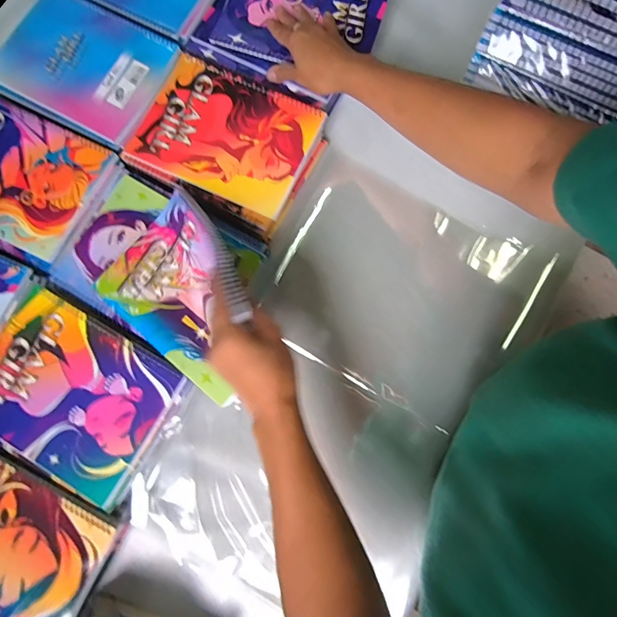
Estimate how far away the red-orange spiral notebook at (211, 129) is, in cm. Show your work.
Endpoints: (151, 104), (301, 171)
Real size ~ 19.7 cm
Size in the image = sqrt((301 - 151)**2 + (171 - 104)**2) = 164 px
Focal length ~ 380 px
Depth = focal length * real size / size in the image = 380 * 19.7 / 164 = 45.6 cm
